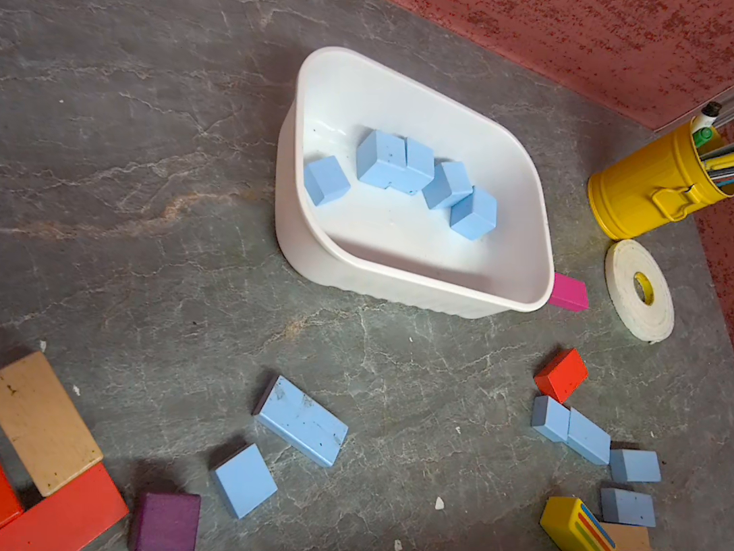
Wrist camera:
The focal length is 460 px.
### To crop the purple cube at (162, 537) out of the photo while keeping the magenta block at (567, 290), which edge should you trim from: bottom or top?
Bottom.

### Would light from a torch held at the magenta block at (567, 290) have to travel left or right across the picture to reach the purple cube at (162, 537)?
Left.

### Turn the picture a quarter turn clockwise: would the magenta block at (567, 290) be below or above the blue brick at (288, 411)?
Below.

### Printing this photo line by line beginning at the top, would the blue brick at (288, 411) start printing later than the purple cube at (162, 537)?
No.

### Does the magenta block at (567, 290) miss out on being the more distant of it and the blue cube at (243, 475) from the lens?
No.

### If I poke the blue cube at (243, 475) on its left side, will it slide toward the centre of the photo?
Yes.

